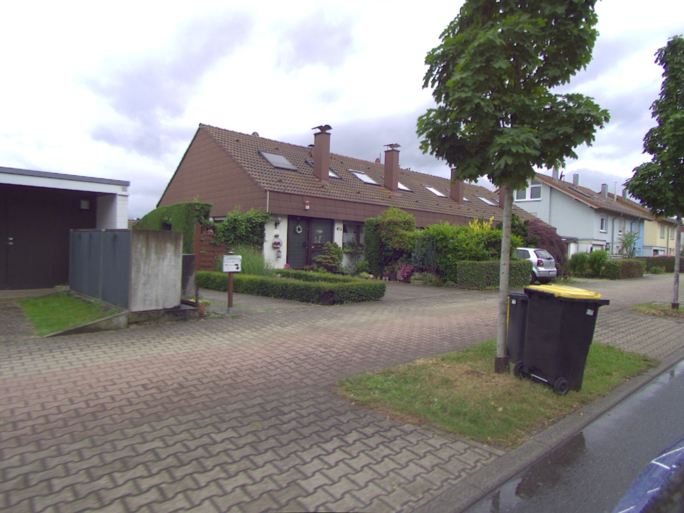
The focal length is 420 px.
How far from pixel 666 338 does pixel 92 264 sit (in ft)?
33.5

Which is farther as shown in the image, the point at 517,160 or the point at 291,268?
the point at 291,268

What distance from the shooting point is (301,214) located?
52.5 ft

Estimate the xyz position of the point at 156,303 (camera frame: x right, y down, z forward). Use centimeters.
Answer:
(-296, 73, 668)

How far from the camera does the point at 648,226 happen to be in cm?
5109

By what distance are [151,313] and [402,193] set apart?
1648 centimetres

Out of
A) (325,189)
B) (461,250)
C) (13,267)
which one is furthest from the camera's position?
(325,189)

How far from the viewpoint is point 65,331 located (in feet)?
19.0

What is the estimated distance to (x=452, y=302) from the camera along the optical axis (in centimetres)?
1049

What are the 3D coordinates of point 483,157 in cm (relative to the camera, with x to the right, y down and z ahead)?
(170, -114, 517)

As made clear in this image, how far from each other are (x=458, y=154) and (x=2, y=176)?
27.1 feet

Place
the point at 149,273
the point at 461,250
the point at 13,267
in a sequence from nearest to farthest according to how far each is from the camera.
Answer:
the point at 149,273, the point at 13,267, the point at 461,250

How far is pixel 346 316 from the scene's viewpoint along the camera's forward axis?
25.9 feet

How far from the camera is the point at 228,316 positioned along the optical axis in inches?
286

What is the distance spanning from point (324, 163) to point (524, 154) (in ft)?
46.5

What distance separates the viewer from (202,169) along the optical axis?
18.6 meters

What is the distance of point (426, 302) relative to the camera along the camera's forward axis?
33.3 ft

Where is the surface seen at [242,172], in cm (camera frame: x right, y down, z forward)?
(-376, -304, 1588)

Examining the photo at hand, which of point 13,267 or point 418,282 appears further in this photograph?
point 418,282

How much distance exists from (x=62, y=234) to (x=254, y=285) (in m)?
4.57

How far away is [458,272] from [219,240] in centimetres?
796

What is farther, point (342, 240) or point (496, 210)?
point (496, 210)

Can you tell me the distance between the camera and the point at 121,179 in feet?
30.1
